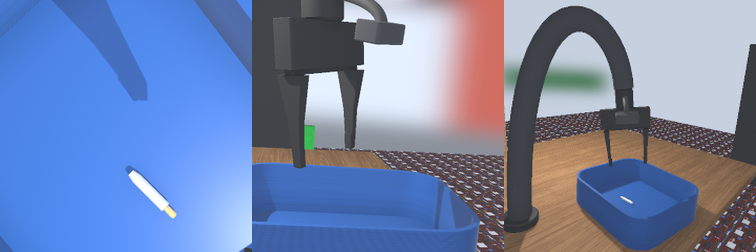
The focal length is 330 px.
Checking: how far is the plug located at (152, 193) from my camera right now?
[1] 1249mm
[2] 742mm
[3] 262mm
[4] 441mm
3
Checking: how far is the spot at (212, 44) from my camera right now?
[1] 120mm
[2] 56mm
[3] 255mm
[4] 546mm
3
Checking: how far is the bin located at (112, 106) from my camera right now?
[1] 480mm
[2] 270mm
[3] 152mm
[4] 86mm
2
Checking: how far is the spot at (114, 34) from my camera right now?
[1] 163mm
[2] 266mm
2
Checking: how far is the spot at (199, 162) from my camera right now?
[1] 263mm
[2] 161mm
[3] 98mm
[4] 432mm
1
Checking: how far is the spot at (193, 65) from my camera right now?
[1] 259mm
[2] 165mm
1
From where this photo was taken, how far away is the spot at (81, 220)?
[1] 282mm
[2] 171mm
1
